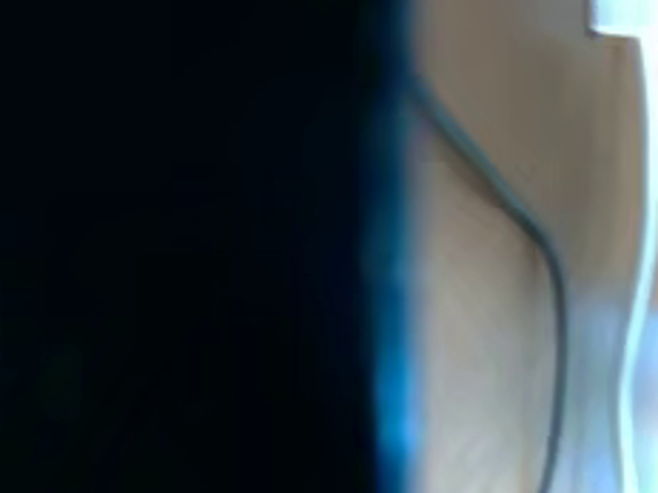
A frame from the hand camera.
Operator: Say the depth of point 605,186. Answer in inches. Round it. Format: JSON
Robot: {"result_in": 15}
Operator: At what distance from the camera does point 434,329 appear (inches)? Round it. Format: JSON
Robot: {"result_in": 10}
Operator: Give me the range from the camera to point 403,32. Answer in inches. Round it. Format: JSON
Robot: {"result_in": 8}
